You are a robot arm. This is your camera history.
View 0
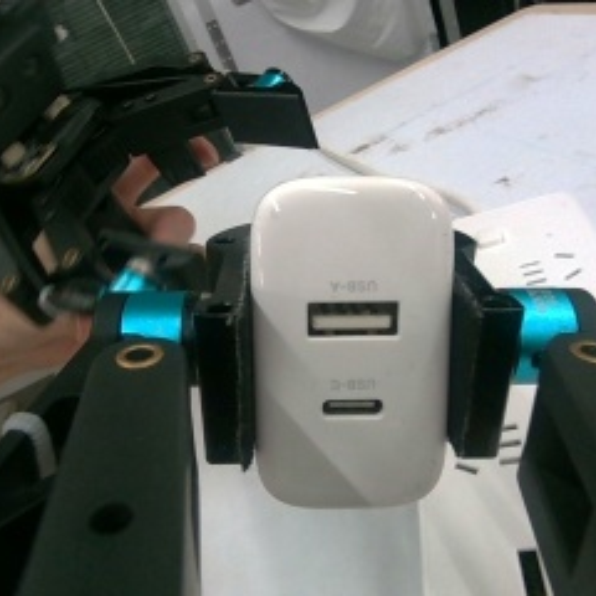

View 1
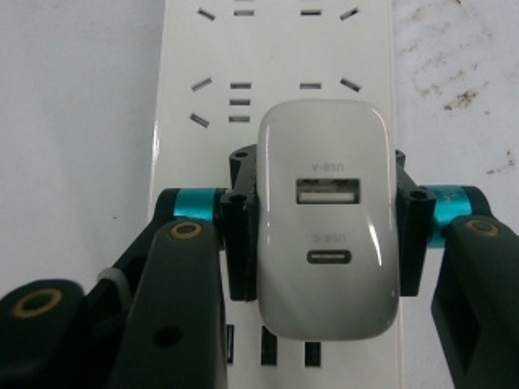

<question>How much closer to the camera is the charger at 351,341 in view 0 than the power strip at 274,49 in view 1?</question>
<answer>37mm.</answer>
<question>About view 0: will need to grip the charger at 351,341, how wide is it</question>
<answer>About 33mm.</answer>
